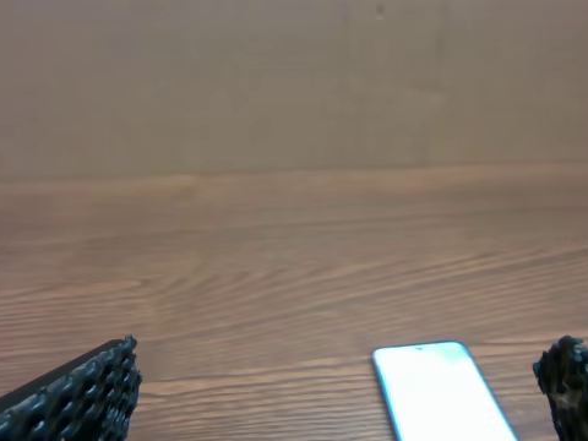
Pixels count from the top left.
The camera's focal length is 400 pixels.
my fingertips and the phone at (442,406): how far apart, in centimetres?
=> 21.4
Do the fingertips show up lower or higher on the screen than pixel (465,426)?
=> higher
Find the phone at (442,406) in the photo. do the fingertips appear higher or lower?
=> higher
